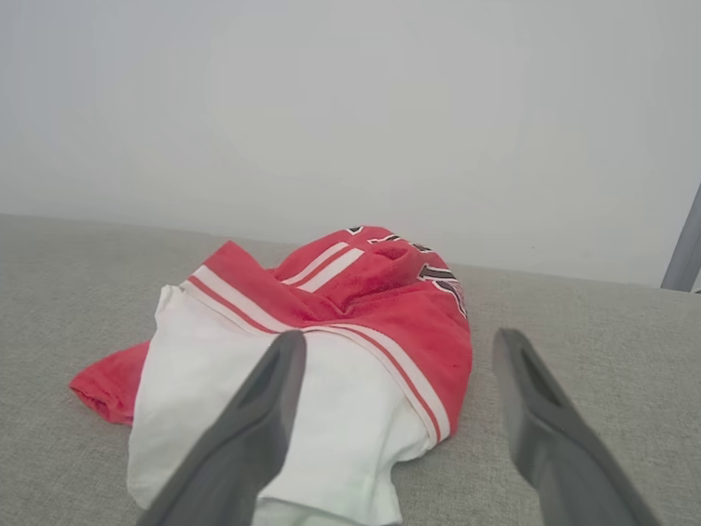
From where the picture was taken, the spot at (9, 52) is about 62 centimetres away.
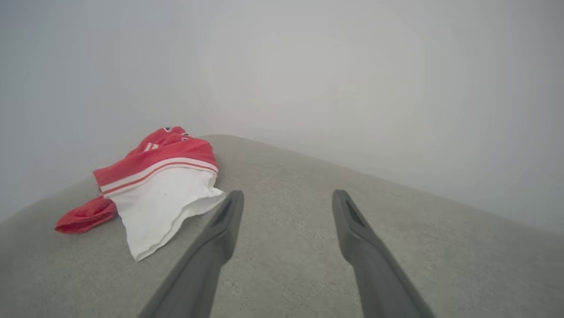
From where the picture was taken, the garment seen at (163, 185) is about 30 centimetres away.
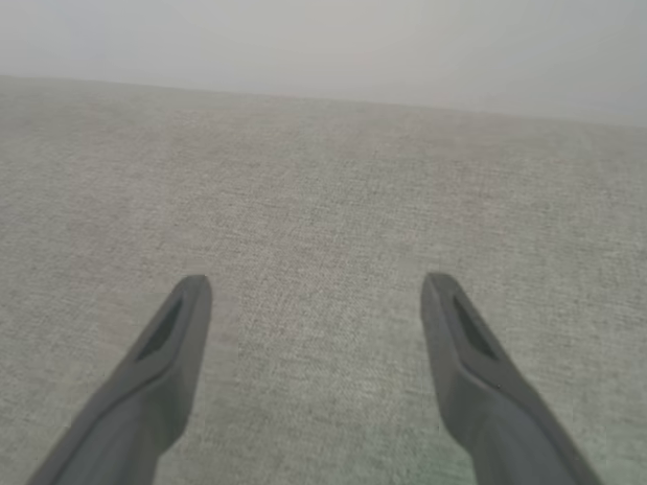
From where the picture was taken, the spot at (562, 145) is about 24 centimetres away.
